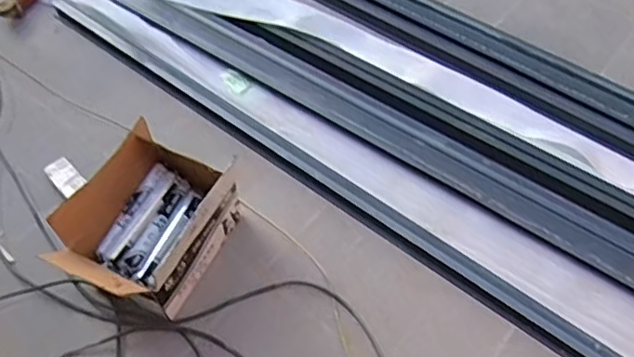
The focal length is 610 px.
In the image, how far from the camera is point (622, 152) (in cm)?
176.6

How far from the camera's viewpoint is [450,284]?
5.180 feet

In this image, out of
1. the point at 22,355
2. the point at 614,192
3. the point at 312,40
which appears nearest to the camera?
the point at 22,355

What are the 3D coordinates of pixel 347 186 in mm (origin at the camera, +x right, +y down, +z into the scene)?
(84, 22, 1680)

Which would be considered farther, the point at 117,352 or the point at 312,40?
the point at 312,40

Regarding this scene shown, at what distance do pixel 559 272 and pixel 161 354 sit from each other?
3.394 feet

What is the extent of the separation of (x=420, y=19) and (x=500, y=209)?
29.40 inches

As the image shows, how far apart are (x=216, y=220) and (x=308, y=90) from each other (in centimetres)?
55.8

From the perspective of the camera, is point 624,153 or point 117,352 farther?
point 624,153

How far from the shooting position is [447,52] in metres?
1.95

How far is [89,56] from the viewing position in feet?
6.63

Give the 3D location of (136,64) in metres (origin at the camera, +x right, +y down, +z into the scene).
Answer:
(-0.597, -0.376, 1.999)

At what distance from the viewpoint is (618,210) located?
1631 millimetres

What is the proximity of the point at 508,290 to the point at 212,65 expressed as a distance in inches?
45.16

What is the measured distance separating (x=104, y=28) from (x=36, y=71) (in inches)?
10.44

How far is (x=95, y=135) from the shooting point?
186.4 centimetres

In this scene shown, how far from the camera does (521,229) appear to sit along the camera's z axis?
5.342ft

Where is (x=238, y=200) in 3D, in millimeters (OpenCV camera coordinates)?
(-216, 60, 1660)

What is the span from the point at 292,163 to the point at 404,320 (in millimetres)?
539

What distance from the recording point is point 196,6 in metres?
2.10

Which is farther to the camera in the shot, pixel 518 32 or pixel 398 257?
pixel 518 32

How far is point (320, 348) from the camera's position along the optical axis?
4.888 feet

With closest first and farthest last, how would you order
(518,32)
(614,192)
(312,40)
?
(614,192) → (312,40) → (518,32)
